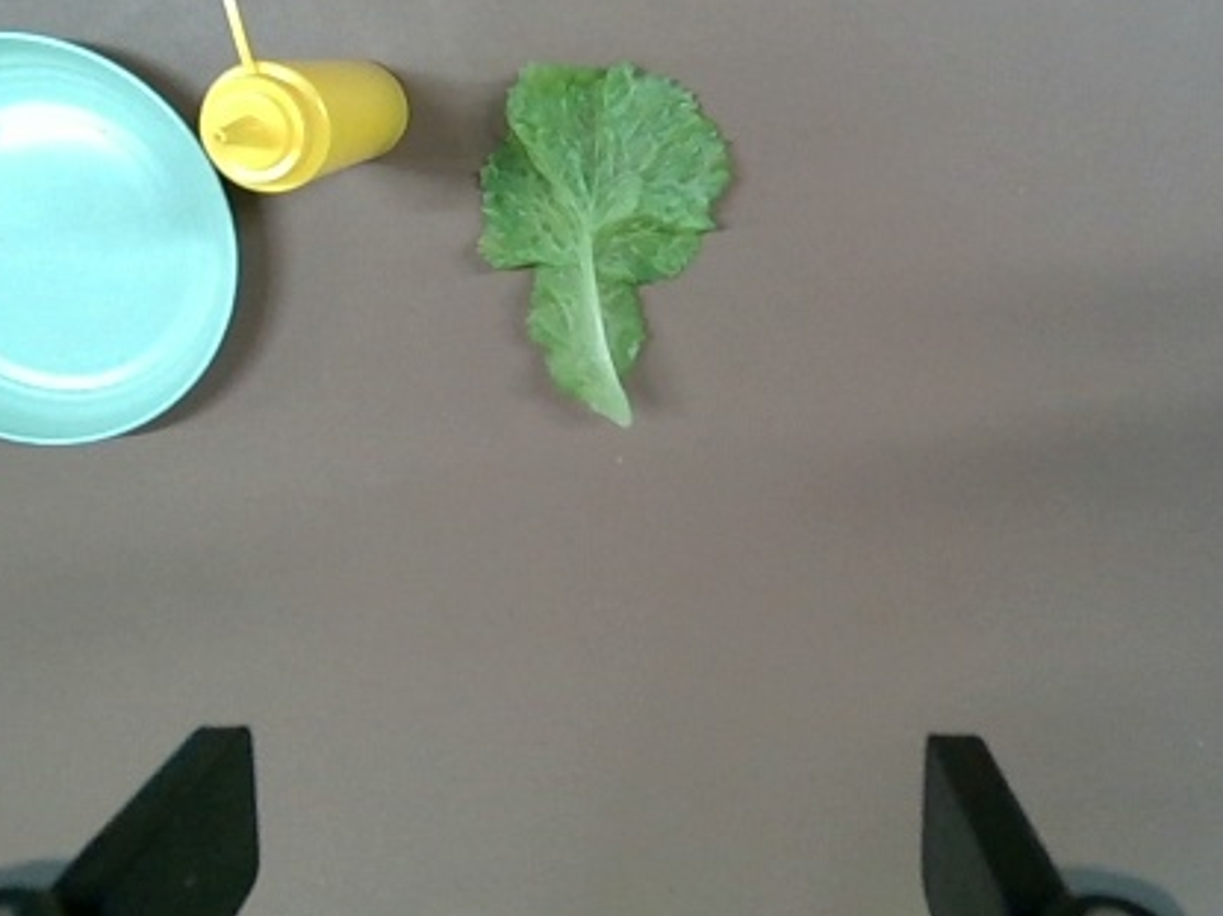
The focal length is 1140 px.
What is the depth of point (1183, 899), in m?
0.657
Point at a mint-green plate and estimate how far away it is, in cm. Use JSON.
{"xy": [25, 216], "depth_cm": 55.6}
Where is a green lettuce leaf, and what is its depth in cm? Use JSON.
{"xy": [605, 178], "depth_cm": 54.3}
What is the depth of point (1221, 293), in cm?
57.5
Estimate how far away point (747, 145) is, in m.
0.557
